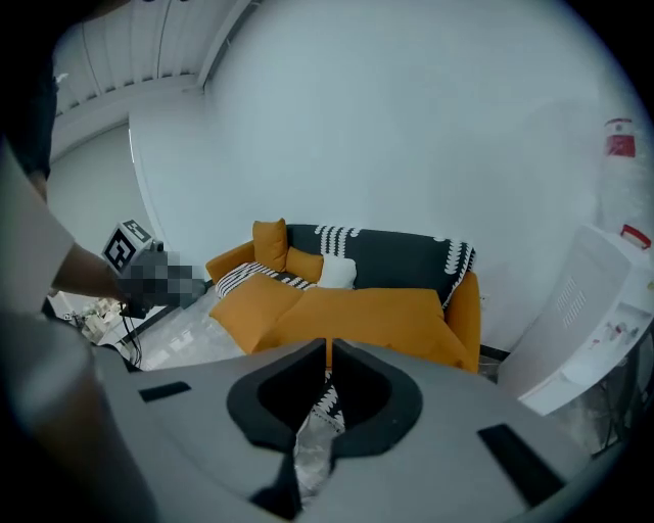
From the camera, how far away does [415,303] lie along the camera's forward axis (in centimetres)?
38.8

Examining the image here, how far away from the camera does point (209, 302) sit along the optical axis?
1.514 meters

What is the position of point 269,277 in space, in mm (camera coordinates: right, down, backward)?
(-355, 91, -864)

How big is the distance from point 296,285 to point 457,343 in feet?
2.741

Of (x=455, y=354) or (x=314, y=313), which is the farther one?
(x=314, y=313)

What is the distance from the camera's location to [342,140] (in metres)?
0.626

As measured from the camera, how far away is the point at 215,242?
5.827 feet

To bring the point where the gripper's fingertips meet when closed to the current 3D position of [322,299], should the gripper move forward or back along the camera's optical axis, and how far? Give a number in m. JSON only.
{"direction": "forward", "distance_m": 0.408}

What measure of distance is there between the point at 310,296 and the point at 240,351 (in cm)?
90.2

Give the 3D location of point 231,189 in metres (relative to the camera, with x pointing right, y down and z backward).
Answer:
(-1.207, -0.889, -1.601)

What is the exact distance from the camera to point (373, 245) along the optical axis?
2.370ft

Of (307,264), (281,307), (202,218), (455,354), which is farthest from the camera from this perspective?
(202,218)

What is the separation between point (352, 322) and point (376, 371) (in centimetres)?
31.8

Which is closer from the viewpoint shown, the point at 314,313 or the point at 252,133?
the point at 314,313

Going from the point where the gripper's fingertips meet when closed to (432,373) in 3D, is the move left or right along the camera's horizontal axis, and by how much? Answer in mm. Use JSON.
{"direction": "right", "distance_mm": 56}

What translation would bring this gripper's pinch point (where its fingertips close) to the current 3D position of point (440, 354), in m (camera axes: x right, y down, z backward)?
(0.219, 0.125, -0.124)

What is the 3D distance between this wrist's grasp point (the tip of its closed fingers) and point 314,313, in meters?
0.358

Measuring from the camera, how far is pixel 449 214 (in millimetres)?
498

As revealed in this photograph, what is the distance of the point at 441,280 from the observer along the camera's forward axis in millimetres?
533

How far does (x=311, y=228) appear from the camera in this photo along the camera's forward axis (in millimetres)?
1005

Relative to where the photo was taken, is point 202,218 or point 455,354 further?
point 202,218

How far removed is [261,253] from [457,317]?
4.184ft

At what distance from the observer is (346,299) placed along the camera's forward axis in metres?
0.482

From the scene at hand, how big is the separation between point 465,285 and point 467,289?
2.9 centimetres

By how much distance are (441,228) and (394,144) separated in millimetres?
389

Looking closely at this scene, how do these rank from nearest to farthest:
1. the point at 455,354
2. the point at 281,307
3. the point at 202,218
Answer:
the point at 455,354 → the point at 281,307 → the point at 202,218

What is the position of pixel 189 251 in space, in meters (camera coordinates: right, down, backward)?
(-1.773, -0.127, -1.549)
